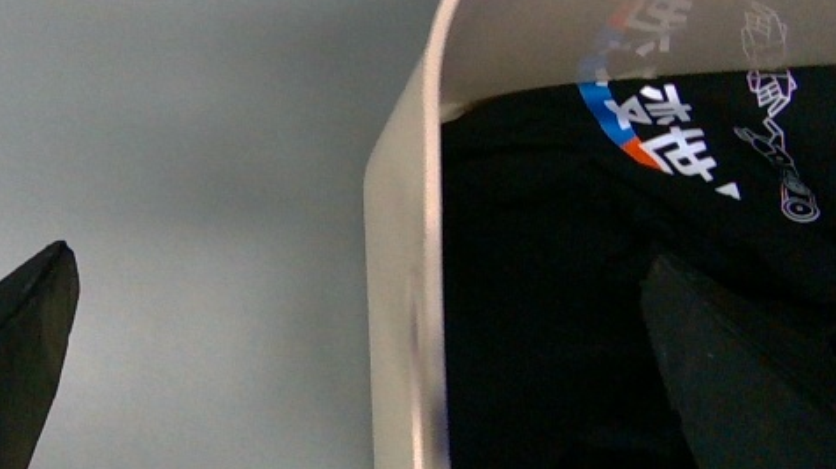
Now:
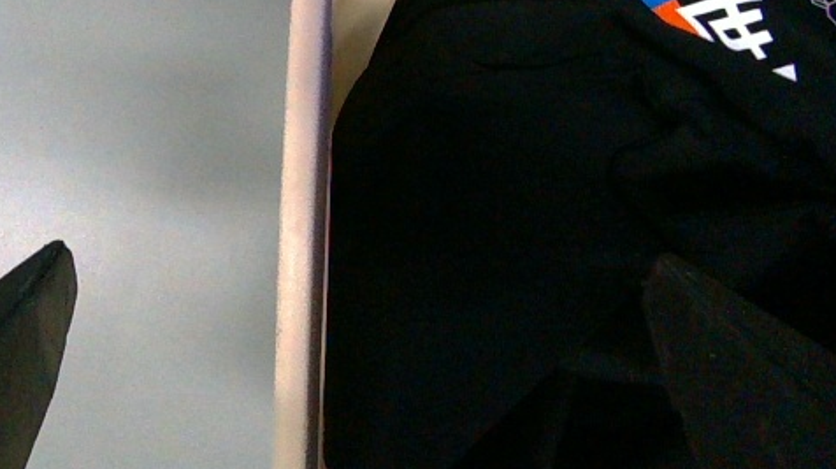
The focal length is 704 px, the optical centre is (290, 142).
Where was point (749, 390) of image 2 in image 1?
on the gripper
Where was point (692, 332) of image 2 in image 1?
on the gripper
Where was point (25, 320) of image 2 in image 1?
on the gripper
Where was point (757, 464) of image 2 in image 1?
on the gripper
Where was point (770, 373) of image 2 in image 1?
on the gripper
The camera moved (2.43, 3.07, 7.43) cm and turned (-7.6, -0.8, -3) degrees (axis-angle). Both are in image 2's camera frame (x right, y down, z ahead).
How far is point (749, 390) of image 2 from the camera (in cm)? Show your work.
Same point in image 1: it moves with the camera, so can't triangulate
Depth by eye ≈ 8.0 cm
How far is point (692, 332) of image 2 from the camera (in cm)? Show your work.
Same point in image 1: it moves with the camera, so can't triangulate
Depth by eye ≈ 9.0 cm
